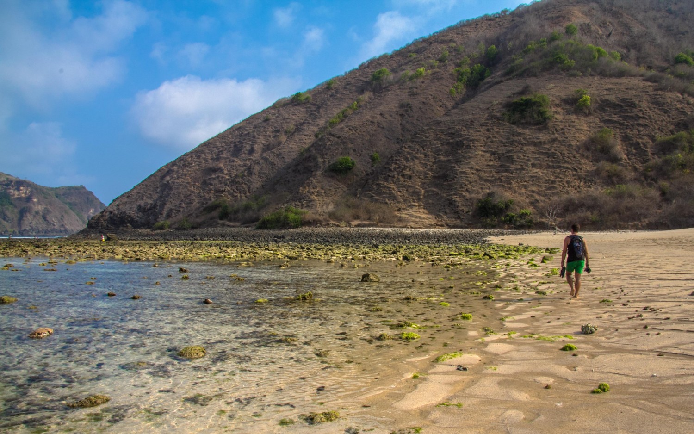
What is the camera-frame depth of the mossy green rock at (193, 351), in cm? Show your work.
Edges: (177, 353), (206, 351)
True size across the line of sight ≈ 38.2 cm
Apparent size = sqrt((206 - 177)^2 + (353 - 351)^2) = 29 px
Focal length ≈ 430 px
Distance = focal length * true size / apparent size = 430 * 38.2 / 29 = 566.4 cm
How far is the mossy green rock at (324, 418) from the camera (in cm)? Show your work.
Edges: (304, 419), (339, 415)
True size across the line of sight ≈ 31.3 cm
Apparent size = sqrt((339 - 304)^2 + (419 - 415)^2) = 35 px
Distance = focal length * true size / apparent size = 430 * 31.3 / 35 = 384.5 cm
